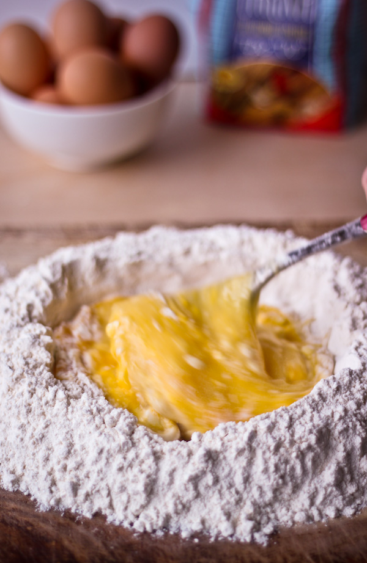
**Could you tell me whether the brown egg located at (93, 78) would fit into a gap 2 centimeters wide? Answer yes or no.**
no

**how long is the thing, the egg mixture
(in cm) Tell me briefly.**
13.6 centimeters end to end.

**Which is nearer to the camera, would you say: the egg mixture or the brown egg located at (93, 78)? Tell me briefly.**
The egg mixture.

